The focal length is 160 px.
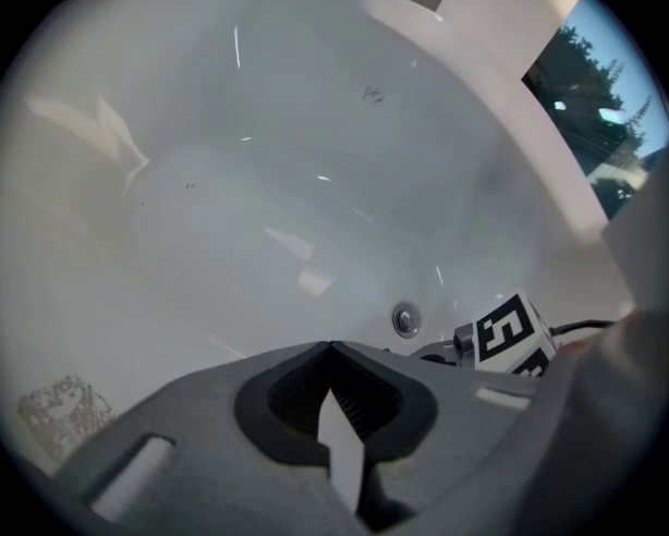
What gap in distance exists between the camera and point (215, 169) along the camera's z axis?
295 millimetres

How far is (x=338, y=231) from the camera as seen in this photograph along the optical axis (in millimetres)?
333

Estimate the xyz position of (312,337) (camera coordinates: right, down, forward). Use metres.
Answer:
(-0.044, 0.138, 0.311)

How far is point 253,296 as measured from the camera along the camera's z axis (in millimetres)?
301

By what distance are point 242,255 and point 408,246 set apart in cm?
35.1

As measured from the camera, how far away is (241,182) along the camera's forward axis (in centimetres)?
30.4

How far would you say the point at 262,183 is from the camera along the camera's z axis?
12.11 inches

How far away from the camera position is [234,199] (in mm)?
302

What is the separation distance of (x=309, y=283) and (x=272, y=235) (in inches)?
4.92

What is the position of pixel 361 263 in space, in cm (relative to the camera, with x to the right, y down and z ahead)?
(5.6, -1.0, 34.2)

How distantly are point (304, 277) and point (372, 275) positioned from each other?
142 mm

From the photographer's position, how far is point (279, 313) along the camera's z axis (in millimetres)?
308

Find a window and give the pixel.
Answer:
(604, 108)

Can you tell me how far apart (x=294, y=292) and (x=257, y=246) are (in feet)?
0.395

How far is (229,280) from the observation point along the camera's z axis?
0.960ft
